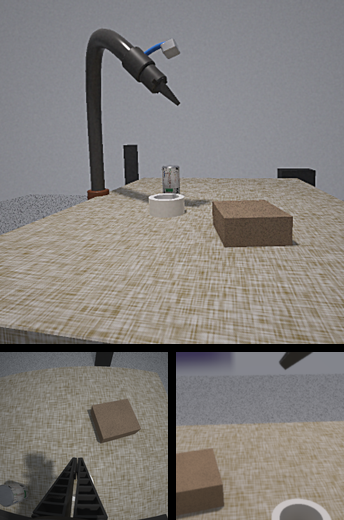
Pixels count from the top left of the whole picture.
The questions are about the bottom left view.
When the can and the box are compared by distance to the fingertips, the closer is the can.
